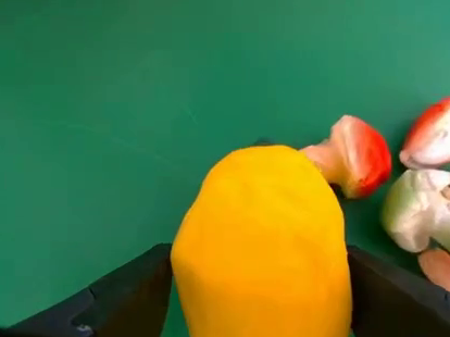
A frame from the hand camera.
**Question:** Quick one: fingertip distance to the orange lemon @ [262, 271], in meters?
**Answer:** Roughly 0.028 m.

